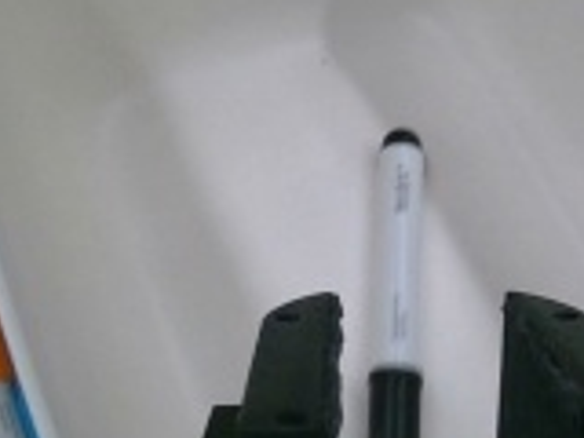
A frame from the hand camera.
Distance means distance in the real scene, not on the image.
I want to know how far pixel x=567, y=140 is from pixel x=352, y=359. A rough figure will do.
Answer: 4 inches
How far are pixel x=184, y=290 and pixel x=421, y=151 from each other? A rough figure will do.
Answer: 4 inches
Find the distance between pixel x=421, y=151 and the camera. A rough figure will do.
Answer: 12 inches
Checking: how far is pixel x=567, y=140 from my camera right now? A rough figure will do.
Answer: 11 inches
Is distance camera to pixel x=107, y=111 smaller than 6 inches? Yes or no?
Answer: no
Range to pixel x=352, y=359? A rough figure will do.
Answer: 10 inches
